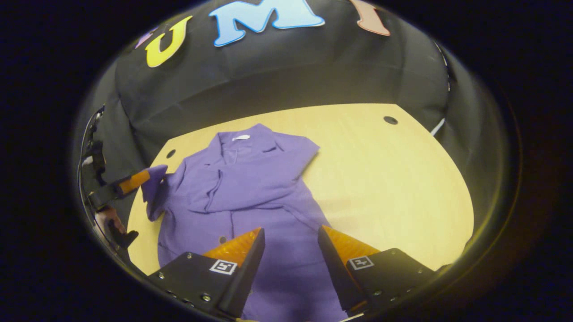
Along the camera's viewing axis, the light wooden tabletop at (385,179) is 24.9 cm out.
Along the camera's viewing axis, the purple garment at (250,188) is 26.0 cm out.
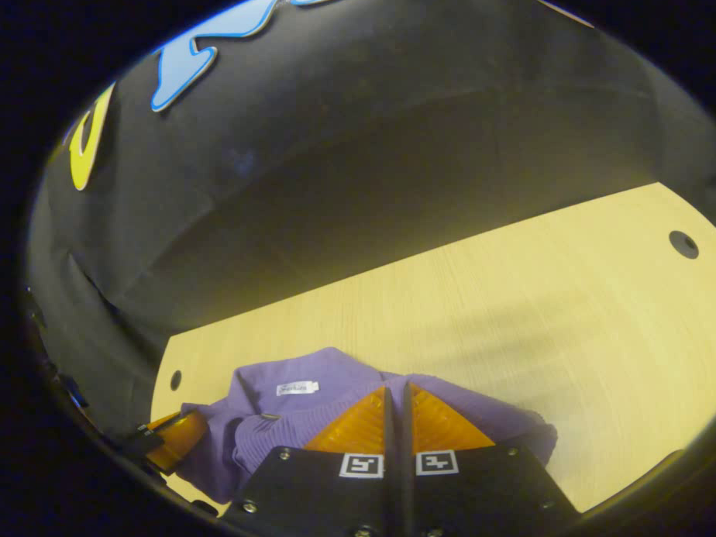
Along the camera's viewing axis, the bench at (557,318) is 16.5 cm out.
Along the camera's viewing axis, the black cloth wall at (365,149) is 21.8 cm out.
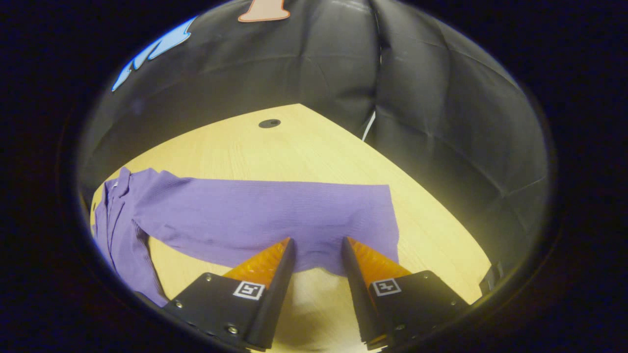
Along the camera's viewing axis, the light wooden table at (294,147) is 25.7 cm out.
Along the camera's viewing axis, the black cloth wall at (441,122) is 29.0 cm out.
